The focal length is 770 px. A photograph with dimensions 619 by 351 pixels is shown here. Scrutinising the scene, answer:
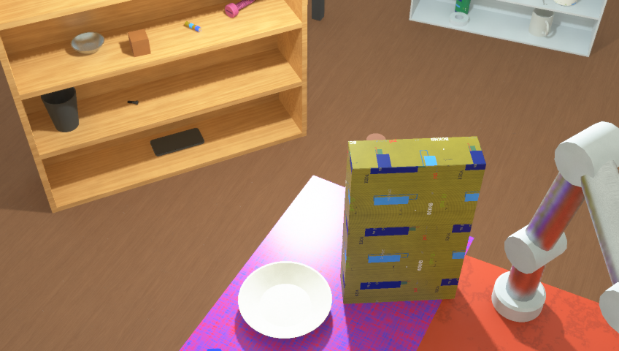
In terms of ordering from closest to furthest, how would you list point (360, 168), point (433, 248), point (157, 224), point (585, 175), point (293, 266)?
point (585, 175) → point (360, 168) → point (433, 248) → point (293, 266) → point (157, 224)

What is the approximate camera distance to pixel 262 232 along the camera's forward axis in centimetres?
215.5

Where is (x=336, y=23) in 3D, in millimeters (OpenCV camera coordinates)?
(103, -573, 2888)

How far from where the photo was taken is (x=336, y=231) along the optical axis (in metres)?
1.350

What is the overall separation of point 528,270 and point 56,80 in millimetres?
1320

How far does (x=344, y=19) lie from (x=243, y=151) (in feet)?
2.681

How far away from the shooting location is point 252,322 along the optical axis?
3.914ft

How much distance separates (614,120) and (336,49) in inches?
38.42

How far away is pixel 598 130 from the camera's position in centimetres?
96.0

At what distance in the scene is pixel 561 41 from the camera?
9.198 feet

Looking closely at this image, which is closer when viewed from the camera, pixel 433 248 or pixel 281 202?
pixel 433 248

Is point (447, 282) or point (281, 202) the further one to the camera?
point (281, 202)

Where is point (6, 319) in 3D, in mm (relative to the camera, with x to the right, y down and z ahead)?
(-766, 365, 1943)

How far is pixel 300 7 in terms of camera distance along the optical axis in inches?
83.19

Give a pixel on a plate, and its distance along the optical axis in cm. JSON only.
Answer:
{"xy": [285, 299], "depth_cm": 124.2}

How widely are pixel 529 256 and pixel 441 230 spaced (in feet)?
0.431

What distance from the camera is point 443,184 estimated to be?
3.466 ft

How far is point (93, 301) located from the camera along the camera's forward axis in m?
1.985
